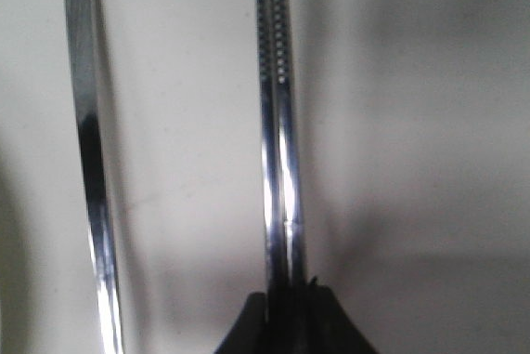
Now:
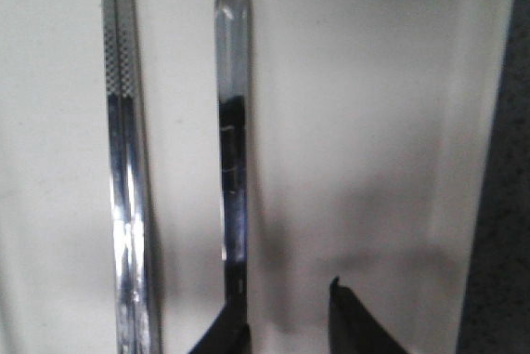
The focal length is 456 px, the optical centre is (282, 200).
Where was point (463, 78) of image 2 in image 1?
out of view
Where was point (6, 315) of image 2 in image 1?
[141, 321]
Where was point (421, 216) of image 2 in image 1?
out of view
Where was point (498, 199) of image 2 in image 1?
out of view
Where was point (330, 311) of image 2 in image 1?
on the gripper
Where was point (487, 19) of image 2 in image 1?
out of view
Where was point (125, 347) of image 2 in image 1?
out of view
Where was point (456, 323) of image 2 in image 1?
out of view
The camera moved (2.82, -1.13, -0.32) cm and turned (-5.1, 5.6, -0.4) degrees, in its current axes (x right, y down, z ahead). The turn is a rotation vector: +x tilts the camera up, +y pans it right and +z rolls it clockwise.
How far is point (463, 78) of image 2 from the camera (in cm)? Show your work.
In image 1: out of view, so can't triangulate
Depth by eye ≈ 12.3 cm
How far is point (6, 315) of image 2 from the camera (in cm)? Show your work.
In image 1: (141, 321)
Lens distortion: small
Without the rotation = (141, 321) rotated by (5.1, -5.6, 0.4) degrees = (93, 281)
Shift in x = 93 − 6 = 87 px
Pixels from centre = 93 − 282 = -189 px
Depth = (focal length × move right − pixels from centre × move ahead) / shift = (456 × 2.82 − (-189) × (-0.32)) / 87 = (1285.92 − 60.48) / 87 = 1225.44 / 87 = 14.1 cm
